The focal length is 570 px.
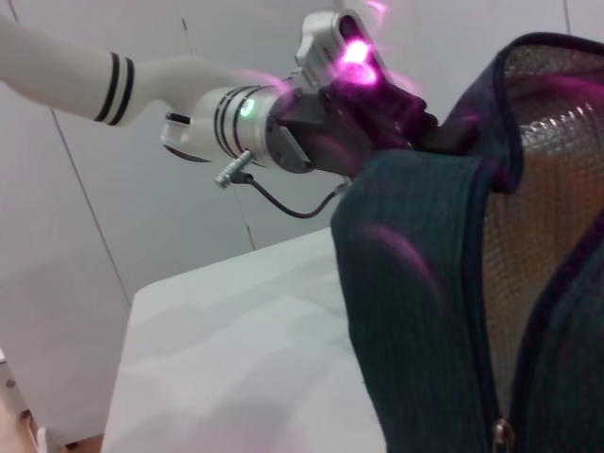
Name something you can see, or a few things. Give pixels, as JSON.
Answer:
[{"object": "bag", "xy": [414, 283]}]

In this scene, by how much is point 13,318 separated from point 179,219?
1.651 ft

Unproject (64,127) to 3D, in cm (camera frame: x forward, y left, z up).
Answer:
(138.6, 58.6, 24.2)

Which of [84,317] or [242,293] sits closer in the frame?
[242,293]

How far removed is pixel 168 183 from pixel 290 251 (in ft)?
2.586

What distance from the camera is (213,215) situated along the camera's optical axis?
148.6cm

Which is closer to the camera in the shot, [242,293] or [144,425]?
[144,425]

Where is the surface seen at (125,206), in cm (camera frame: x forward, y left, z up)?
(145.4, 46.4, 5.7)

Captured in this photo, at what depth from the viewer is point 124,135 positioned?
4.613 ft

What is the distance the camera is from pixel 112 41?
1.350 metres

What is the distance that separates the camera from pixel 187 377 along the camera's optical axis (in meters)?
0.490

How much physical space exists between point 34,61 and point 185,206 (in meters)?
1.073

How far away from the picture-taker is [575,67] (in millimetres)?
241

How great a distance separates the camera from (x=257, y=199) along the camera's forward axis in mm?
1486

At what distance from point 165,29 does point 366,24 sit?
1.593 ft

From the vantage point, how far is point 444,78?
94.6 cm

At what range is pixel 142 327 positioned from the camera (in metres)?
0.623

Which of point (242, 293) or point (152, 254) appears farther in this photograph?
point (152, 254)
